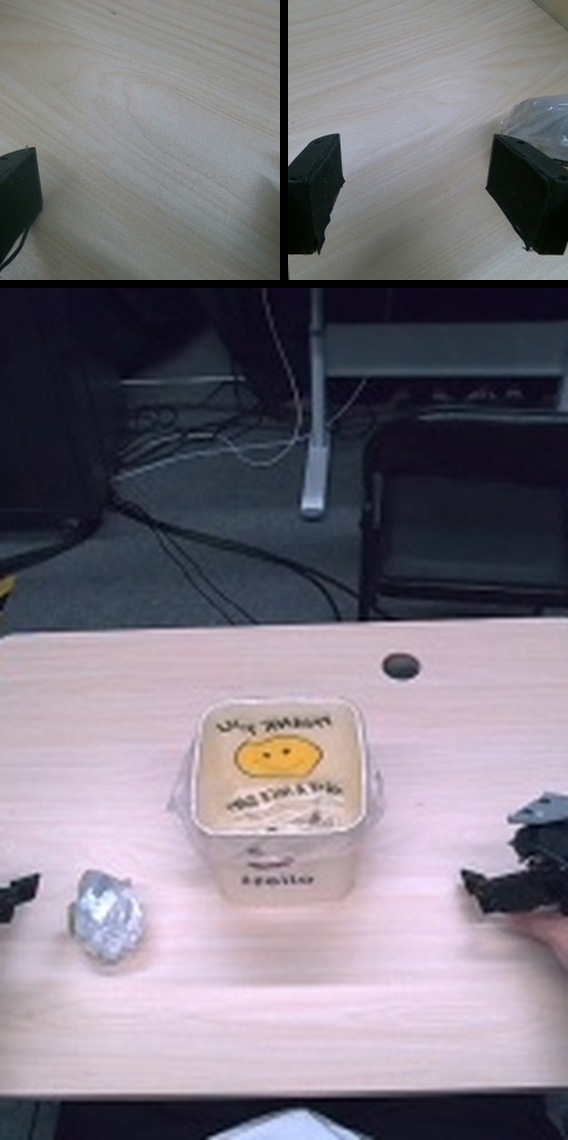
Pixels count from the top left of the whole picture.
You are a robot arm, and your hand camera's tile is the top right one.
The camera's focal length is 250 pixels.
**Question:** farther from camera: point (512, 44) or point (502, 106)?
**Answer:** point (512, 44)

**Question:** I want to know how far point (438, 231) is from the camera.
**Answer:** 14.0cm

**Question:** Depth to point (549, 201), please.
**Answer:** 7.4cm

**Question:** Is point (458, 79) farther from the camera than point (441, 162), or is it the other way around?
**Answer:** point (458, 79)

